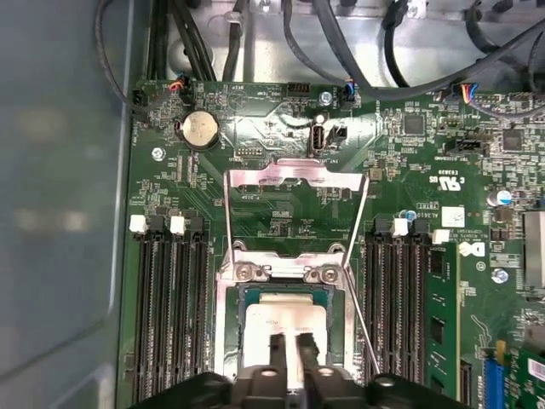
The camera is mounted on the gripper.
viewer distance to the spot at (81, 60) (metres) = 0.143
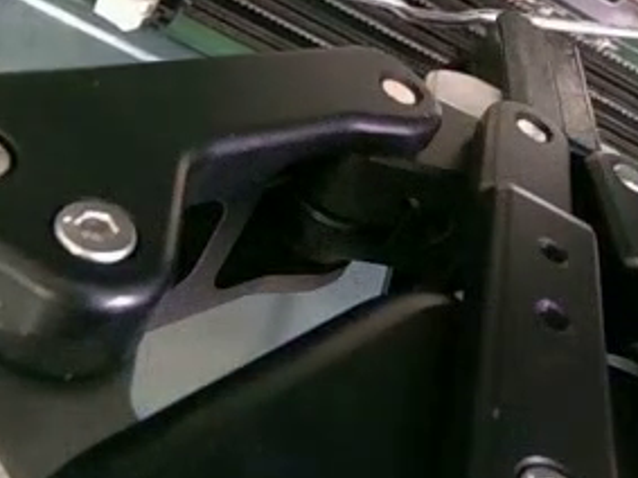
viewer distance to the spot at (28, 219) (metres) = 0.075
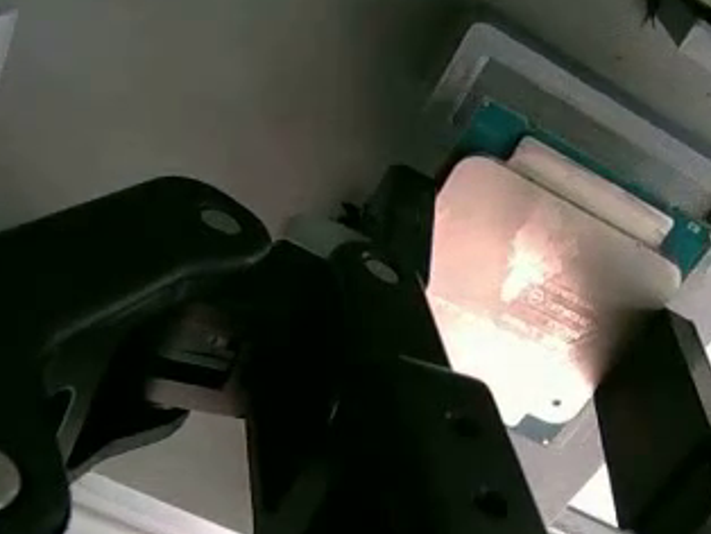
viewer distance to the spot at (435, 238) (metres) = 0.141
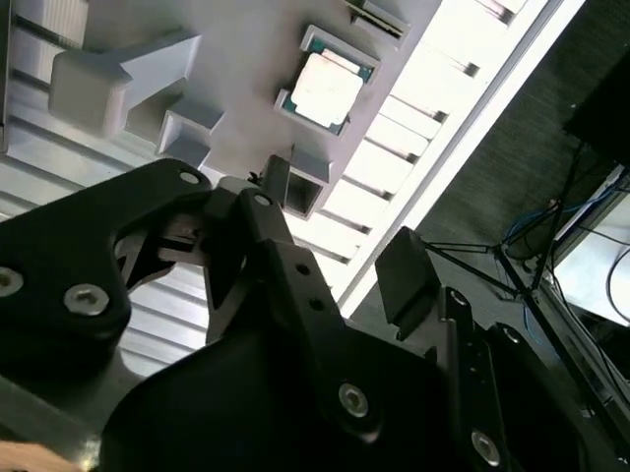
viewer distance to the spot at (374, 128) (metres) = 0.317
